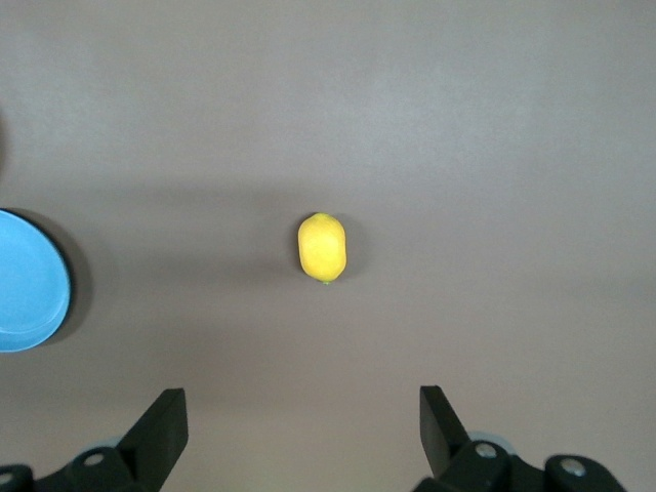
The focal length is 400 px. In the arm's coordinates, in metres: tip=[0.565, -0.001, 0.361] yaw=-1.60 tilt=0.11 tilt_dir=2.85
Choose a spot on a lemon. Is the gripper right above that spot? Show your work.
Lemon: at (322, 236)
Spot straight below the gripper: (325, 242)
Gap right in the image ≈ -0.004 m
Gap up in the image ≈ 0.008 m
Image right, in the arm's axes = (cos(yaw), sin(yaw)) = (cos(-1.60), sin(-1.60)) = (-0.029, -1.000)
Image up, in the arm's axes = (-sin(yaw), cos(yaw)) = (1.000, -0.029)
Move = gap right × image right + gap up × image up = -0.004 × (-0.029, -1.000) + 0.008 × (1.000, -0.029) = (0.008, 0.004) m
Goal = tip + move = (0.565, -0.001) + (0.008, 0.004) = (0.573, 0.003) m
Distance to move = √(0.008² + 0.004²) = 0.009 m
Lined up (within 0.02 m)? 0.009 < 0.02, so yes
